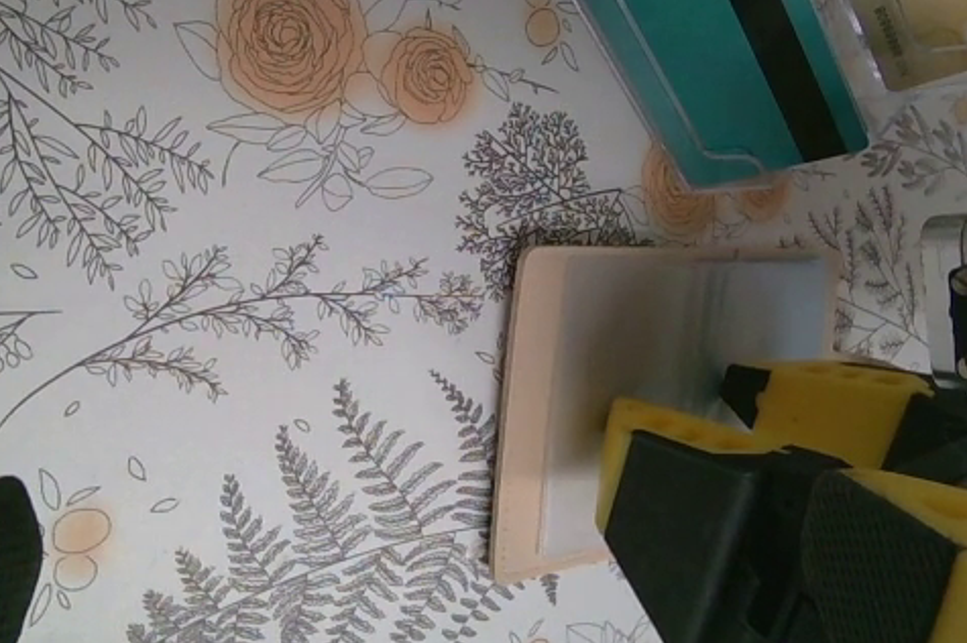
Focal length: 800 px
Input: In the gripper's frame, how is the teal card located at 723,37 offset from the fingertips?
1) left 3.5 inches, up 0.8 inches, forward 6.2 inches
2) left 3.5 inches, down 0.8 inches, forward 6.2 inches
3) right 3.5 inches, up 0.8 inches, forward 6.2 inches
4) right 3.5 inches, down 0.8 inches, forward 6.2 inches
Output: 3) right 3.5 inches, up 0.8 inches, forward 6.2 inches
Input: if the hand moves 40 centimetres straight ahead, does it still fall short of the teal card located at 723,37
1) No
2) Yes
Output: 1) No
